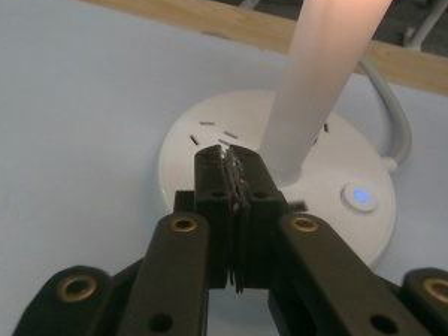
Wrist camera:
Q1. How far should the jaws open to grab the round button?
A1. 1.6cm.

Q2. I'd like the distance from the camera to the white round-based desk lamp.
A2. 16.5cm.

